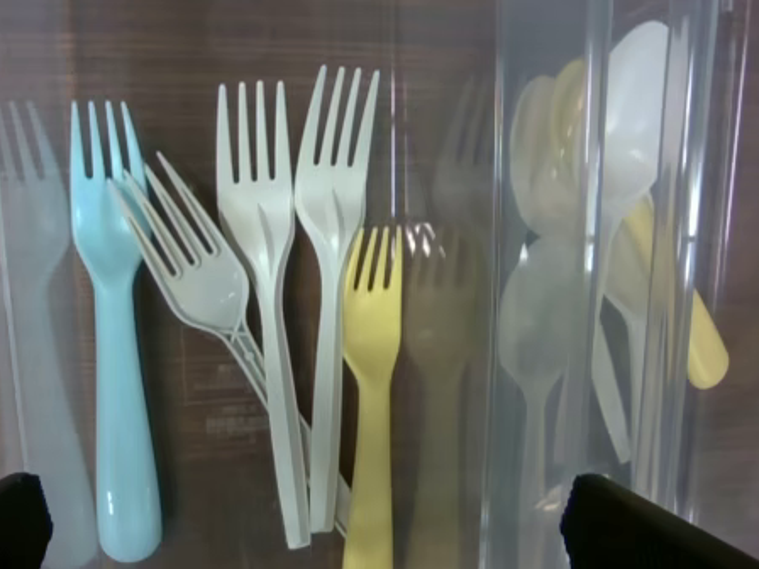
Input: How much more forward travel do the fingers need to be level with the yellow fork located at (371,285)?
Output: approx. 4.7 in
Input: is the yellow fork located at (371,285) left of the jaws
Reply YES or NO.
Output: NO
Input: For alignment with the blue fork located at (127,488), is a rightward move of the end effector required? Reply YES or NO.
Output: NO
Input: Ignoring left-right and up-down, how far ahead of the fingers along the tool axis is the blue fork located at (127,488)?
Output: approx. 2.9 in
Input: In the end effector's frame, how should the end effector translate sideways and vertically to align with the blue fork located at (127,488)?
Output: 2.5 in left, 2.8 in down
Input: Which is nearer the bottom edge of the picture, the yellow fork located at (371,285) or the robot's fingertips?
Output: the robot's fingertips
